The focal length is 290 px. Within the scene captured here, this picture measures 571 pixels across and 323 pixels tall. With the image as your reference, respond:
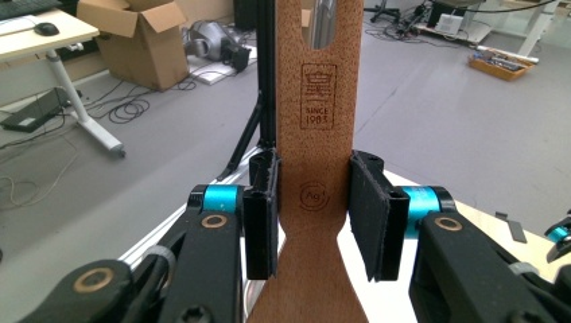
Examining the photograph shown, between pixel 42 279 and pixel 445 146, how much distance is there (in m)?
1.984

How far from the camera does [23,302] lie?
0.993 m

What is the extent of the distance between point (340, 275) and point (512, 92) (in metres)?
2.752

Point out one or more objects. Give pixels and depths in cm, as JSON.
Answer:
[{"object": "handle", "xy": [321, 22], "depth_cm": 8.5}]

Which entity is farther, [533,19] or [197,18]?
[533,19]

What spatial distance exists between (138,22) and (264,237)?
6.608 ft

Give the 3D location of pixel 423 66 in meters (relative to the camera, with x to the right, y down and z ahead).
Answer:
(1.172, -0.808, 2.474)

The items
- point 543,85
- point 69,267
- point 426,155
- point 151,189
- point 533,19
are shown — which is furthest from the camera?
point 533,19

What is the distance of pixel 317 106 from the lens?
8.9cm

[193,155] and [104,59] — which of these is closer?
[193,155]

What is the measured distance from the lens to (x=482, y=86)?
223.5 cm

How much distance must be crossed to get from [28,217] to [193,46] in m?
1.522

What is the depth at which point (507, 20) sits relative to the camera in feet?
10.413

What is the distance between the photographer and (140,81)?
2.063 meters

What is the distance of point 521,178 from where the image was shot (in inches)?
59.39

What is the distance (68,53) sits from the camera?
6.521 feet

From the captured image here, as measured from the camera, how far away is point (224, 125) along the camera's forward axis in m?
1.761

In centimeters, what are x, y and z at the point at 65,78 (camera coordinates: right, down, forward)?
(-111.0, -41.7, 146.0)
